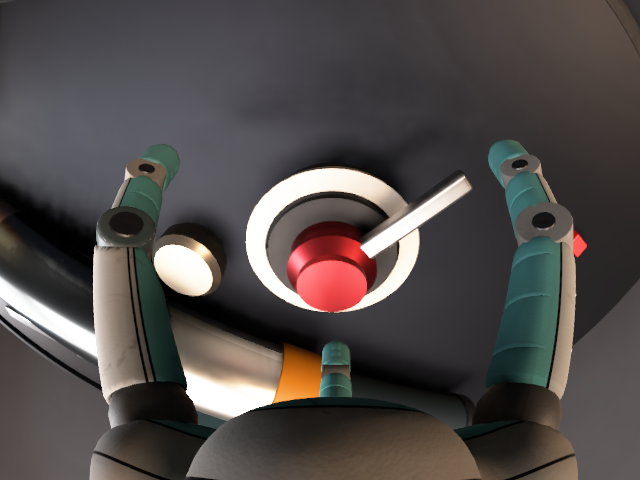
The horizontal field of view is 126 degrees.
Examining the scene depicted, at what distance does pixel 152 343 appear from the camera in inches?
2.37

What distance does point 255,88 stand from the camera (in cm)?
17.6

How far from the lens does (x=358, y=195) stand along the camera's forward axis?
0.19 meters

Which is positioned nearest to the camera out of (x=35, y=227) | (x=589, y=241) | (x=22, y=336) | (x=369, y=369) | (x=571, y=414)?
(x=35, y=227)

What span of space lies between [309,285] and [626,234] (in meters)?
0.39

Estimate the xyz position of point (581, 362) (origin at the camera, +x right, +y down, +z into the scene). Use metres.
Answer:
(1.323, 0.620, 0.953)

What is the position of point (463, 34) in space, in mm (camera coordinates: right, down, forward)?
(97, -138, 145)

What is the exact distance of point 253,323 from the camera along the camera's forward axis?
0.31 metres

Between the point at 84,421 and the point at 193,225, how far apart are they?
7.055 feet

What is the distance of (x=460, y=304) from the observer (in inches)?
11.01

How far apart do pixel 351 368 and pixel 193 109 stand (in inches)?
13.27

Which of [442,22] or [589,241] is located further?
[589,241]

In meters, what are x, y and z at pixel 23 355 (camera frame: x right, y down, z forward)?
(-2.161, 0.842, 1.199)

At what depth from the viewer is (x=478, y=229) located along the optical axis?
0.23 metres

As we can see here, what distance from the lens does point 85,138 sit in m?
0.19

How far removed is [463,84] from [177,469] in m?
0.23

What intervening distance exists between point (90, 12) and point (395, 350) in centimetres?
46.4

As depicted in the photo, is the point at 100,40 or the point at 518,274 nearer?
the point at 518,274

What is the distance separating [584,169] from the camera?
0.609 feet

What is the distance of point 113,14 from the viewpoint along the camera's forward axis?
13.5 cm

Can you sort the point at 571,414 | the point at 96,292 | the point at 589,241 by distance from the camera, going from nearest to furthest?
1. the point at 96,292
2. the point at 589,241
3. the point at 571,414

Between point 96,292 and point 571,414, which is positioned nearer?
point 96,292

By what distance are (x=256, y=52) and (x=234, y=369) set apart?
0.26m
